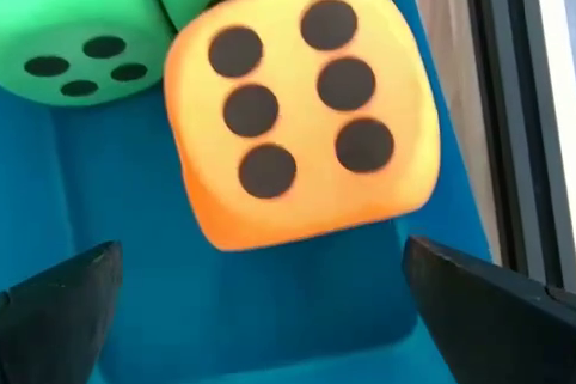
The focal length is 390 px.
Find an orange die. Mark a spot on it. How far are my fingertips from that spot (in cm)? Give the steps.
Where the fingertips would meet: pixel (273, 260), depth ≈ 10.9 cm
Orange die: pixel (304, 113), depth ≈ 11.5 cm
Forward = object depth − fingertip depth = 11.5 − 10.9 = 0.6 cm
Right of the fingertips ≈ 1.0 cm
Down from the fingertips ≈ -4.2 cm
Distance = √(forward² + right² + down²) = √(0.6² + 1.0² + (-4.2)²) = 4.4 cm
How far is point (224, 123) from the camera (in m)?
0.118
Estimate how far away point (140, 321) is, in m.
0.203
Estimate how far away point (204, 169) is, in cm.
11.8
